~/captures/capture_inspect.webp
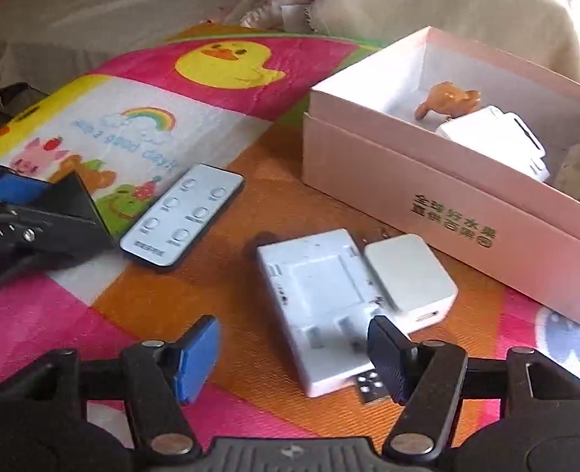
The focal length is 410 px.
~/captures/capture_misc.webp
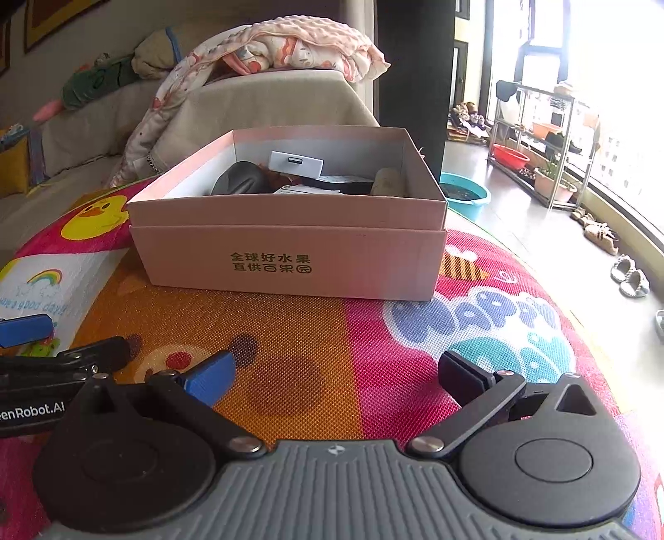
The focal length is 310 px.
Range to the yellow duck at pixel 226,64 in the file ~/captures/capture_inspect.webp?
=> That's 393 mm.
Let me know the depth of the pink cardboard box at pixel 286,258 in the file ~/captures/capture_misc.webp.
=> Roughly 173 mm.
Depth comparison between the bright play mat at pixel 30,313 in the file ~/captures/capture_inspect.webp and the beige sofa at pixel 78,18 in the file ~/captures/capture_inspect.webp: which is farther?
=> The beige sofa is more distant.
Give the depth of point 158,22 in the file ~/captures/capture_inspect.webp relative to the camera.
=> Its depth is about 745 mm.
